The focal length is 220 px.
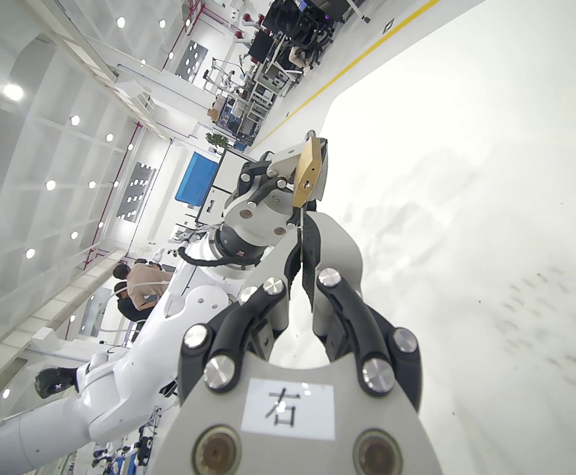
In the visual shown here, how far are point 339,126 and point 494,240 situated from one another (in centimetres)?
37.4

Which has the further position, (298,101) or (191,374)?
(298,101)

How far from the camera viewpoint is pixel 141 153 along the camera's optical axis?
5461mm

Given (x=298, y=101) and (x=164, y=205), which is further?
(x=164, y=205)

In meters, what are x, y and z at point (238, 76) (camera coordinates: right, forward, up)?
(-1.405, 5.323, 3.901)

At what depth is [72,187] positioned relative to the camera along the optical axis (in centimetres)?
400.7

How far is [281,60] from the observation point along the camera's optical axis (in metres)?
4.09

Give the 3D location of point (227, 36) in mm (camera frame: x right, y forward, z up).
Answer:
(-1760, 5439, 5171)

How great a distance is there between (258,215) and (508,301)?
208 millimetres

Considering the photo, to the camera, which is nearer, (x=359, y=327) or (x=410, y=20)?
(x=359, y=327)

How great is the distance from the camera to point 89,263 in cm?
513.9

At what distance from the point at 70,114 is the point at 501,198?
213.84 inches

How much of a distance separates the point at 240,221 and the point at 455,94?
0.28 m

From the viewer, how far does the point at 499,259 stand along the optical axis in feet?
0.53

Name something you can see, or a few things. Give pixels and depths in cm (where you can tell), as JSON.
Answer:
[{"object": "lock", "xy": [308, 171], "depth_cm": 16.0}, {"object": "thin silver key", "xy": [302, 221]}]

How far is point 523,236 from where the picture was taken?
15.1cm

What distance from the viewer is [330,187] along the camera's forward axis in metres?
0.42

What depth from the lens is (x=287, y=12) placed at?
10.852 ft
